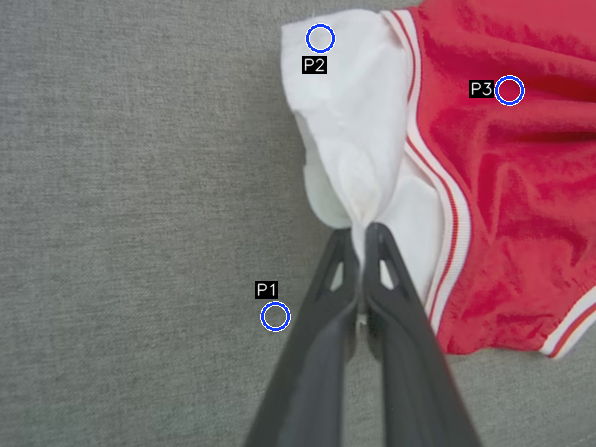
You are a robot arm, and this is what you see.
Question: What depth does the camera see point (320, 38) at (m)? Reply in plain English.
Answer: In camera coordinates, point (320, 38) has a depth of 0.158m.

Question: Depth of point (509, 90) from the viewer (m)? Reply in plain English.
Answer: The depth of point (509, 90) is 0.208m.

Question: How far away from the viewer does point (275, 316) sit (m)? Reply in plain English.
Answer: Relative to the camera, point (275, 316) sits at a depth of 0.163m.

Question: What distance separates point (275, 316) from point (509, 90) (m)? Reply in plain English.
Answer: Measured point to point, point (275, 316) and point (509, 90) are 0.168m apart.

